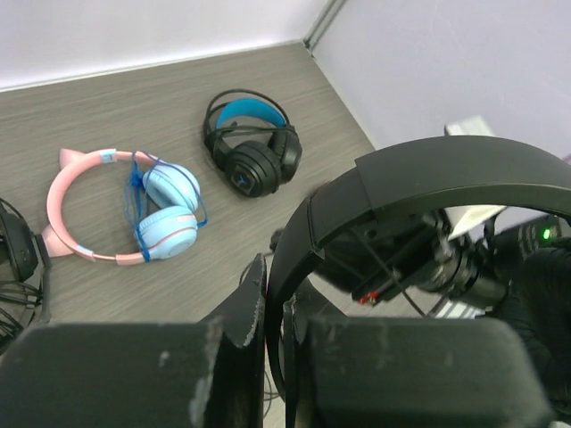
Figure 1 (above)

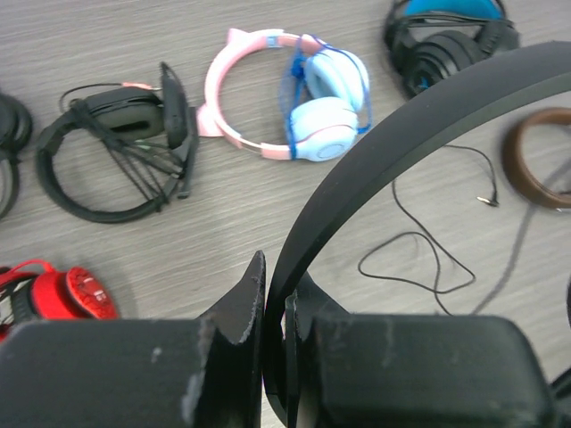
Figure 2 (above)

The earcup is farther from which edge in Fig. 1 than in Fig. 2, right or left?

right

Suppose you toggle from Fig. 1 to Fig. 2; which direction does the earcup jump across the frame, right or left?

right

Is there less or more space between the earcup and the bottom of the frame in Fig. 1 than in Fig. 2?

less

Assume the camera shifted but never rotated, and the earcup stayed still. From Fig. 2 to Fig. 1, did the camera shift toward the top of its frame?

yes

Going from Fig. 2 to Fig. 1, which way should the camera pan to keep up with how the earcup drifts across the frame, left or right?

left

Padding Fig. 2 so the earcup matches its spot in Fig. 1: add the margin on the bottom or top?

top

